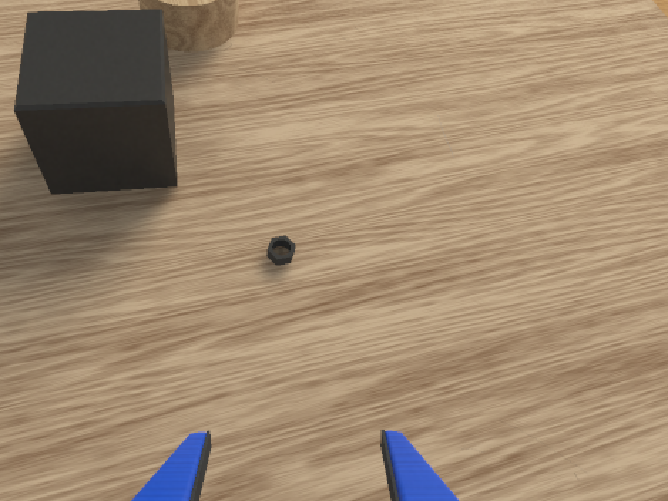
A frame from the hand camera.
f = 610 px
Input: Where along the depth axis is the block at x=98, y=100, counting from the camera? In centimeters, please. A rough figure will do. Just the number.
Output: 20
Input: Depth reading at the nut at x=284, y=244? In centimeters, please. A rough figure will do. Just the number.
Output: 23
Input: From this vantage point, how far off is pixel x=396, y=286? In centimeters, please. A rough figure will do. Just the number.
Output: 23
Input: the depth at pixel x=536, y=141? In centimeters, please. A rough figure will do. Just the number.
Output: 28
